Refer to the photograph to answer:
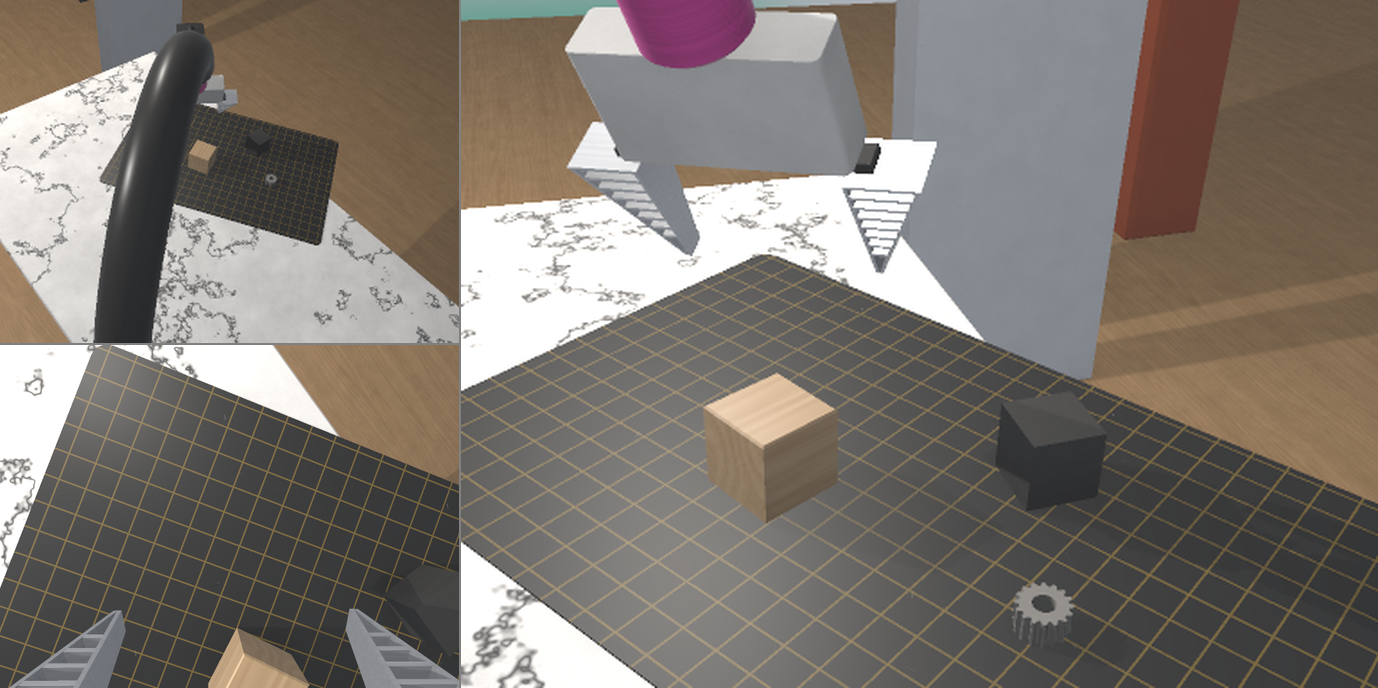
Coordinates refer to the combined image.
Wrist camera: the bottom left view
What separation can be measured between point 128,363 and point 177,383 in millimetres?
37

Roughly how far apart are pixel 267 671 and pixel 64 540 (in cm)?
16.0

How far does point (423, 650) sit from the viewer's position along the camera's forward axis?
24.5cm

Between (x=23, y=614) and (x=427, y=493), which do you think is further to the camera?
(x=427, y=493)

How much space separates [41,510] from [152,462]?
3.28 inches

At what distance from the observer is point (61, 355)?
227mm

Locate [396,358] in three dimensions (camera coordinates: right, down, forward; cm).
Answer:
(59.8, -57.0, 116.4)

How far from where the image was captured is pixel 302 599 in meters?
0.238

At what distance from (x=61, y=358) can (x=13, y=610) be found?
178 mm

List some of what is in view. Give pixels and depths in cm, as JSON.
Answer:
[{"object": "cube", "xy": [256, 666], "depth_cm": 19.1}]

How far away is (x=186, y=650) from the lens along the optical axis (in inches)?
9.14

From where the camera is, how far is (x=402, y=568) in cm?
24.3

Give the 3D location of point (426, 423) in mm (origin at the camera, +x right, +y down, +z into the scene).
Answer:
(712, -339, 1173)

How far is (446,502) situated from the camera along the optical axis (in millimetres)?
245

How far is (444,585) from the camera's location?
0.677ft

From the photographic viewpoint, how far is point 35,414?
226 millimetres
